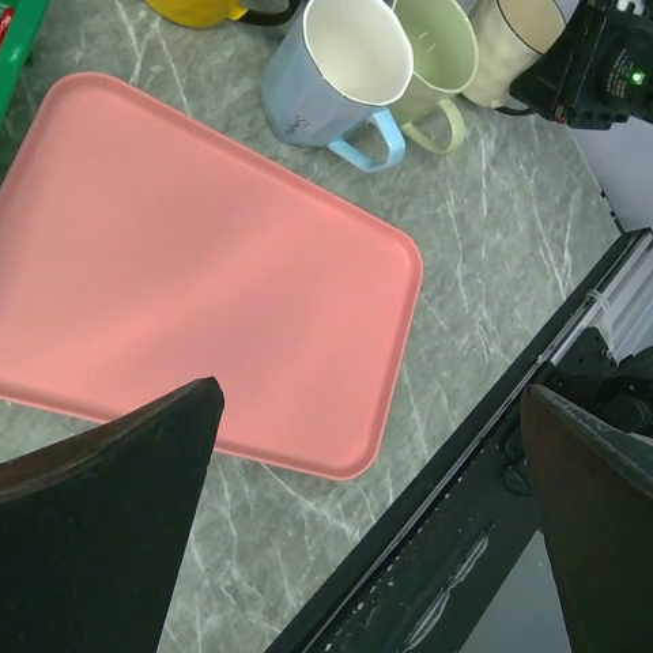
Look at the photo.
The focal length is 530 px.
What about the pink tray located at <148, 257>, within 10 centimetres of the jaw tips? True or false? false
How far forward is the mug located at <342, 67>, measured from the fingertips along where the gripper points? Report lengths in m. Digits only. 0.279
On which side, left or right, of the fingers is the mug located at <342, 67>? left
